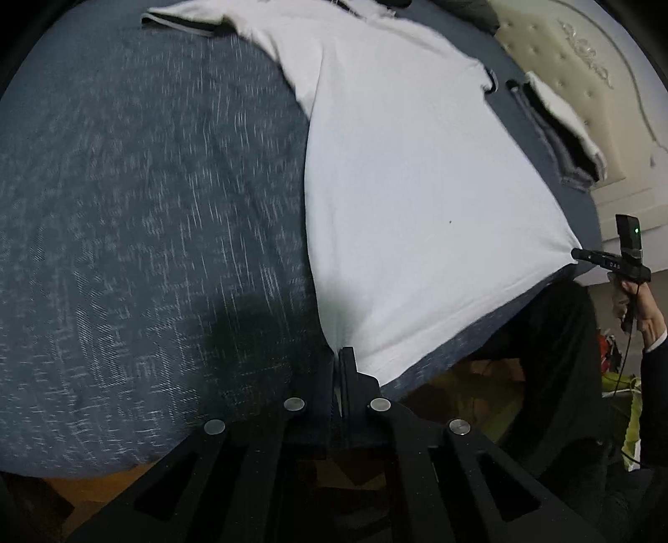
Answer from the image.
> Which sits in front relative to the camera, the white short-sleeved cotton shirt seen at column 417, row 176 or the spot at pixel column 158, row 204? Reply in plain English.
Between the spot at pixel column 158, row 204 and the white short-sleeved cotton shirt seen at column 417, row 176, the nearer to the camera turns out to be the spot at pixel column 158, row 204.
> Tell me if the spot at pixel column 132, row 414 is beyond 29 centimetres from the camera. Answer yes or no.
no
> Between the spot at pixel column 206, row 132 and the spot at pixel column 522, row 214, what's closest to the camera? Reply in plain English.
Depth-wise, of the spot at pixel column 206, row 132 and the spot at pixel column 522, row 214, the nearer is the spot at pixel column 206, row 132.
> What's the camera's distance to the spot at pixel column 165, row 474 (cm)? A rough figure will do. Reply in plain English.
In this image, the depth of the spot at pixel column 165, row 474 is roughly 4 centimetres.
> What's the camera depth reading for the spot at pixel column 173, row 413 (cm)? A rough figure will do. Reply in plain English.
From the viewpoint of this photo, the spot at pixel column 173, row 413 is 13 centimetres away.
> What distance separates the spot at pixel column 296, row 354 from the camera (cm)? A rough figure will do. Reply in plain English.
The distance between the lens and the spot at pixel column 296, row 354 is 17 centimetres.
> From the white short-sleeved cotton shirt seen at column 417, row 176, how far is the spot at pixel column 206, row 132 (cm)? A rough figure will do. Reply in plain English.
Going straight from the white short-sleeved cotton shirt seen at column 417, row 176 to the spot at pixel column 206, row 132 covers 19 centimetres.
